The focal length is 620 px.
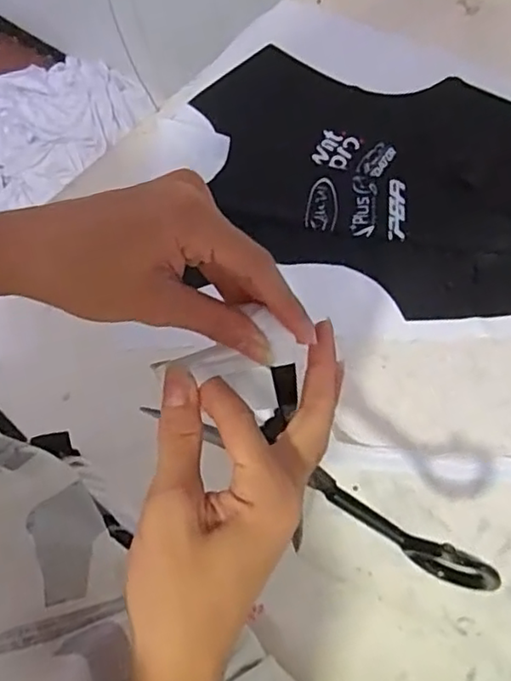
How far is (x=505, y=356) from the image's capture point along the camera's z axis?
21.28 inches

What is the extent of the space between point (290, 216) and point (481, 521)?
316 millimetres

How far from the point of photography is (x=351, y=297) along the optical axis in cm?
57.3

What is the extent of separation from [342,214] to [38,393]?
33.1 centimetres

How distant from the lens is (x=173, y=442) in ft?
0.900

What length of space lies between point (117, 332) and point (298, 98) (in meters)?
0.341

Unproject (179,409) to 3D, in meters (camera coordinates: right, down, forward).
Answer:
(-0.034, 0.030, 0.280)

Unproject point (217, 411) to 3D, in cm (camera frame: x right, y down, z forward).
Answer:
(-1.7, 3.1, 28.2)

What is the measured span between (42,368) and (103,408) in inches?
2.94

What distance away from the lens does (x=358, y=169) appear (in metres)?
0.628

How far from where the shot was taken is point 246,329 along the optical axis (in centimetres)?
28.9

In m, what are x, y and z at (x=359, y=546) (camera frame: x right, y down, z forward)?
(0.077, 0.151, 0.485)

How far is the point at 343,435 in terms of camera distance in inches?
20.10

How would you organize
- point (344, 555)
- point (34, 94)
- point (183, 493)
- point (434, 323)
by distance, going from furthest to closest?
1. point (34, 94)
2. point (434, 323)
3. point (344, 555)
4. point (183, 493)

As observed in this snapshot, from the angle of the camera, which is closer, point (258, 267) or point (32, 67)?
point (258, 267)

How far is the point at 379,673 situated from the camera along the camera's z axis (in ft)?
1.477

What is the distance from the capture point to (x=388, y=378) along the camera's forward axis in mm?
540

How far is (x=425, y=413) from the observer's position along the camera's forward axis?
523mm

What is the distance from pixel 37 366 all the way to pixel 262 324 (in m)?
0.345

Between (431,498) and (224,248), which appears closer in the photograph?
(224,248)

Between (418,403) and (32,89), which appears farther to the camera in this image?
(32,89)

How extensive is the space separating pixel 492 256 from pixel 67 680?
1.570ft

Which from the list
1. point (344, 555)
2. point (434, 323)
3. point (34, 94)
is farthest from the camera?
point (34, 94)
